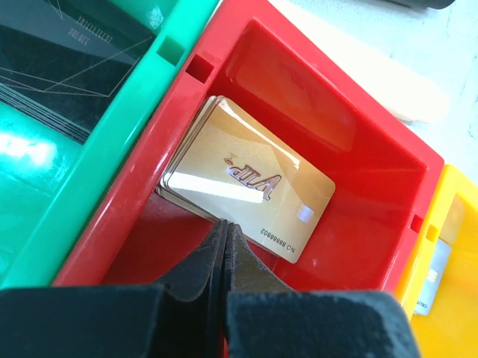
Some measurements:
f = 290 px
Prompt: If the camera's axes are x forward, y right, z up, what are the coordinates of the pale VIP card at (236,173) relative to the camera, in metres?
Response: 0.150, -0.004, 0.004

